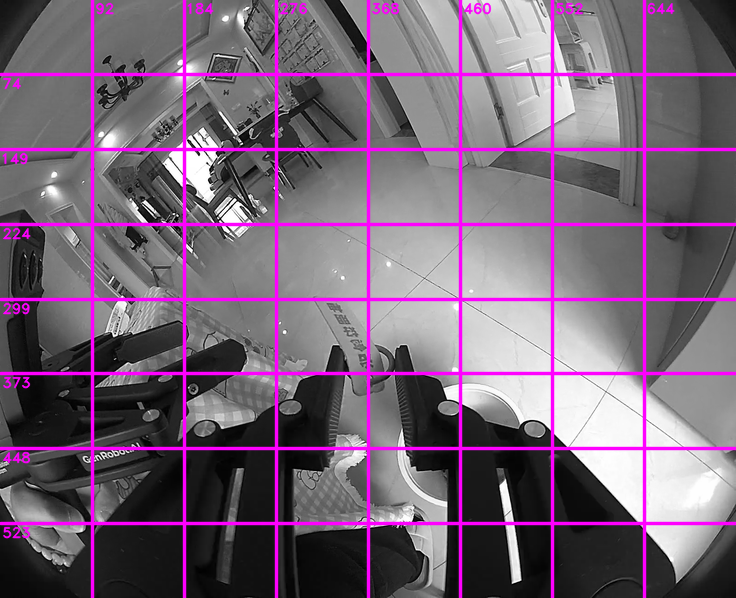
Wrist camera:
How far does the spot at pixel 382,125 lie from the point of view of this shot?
Close to 2.36 m.
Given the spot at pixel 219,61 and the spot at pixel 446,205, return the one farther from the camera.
The spot at pixel 219,61, by depth.
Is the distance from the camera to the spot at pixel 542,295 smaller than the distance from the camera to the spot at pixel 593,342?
no
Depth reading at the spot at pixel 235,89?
Its depth is about 3.15 m.
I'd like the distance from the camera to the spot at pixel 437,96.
That's 1.18 m.
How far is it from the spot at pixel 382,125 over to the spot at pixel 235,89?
Roughly 2.66 m in a straight line.
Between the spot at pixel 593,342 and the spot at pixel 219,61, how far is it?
Looks like 4.97 m.
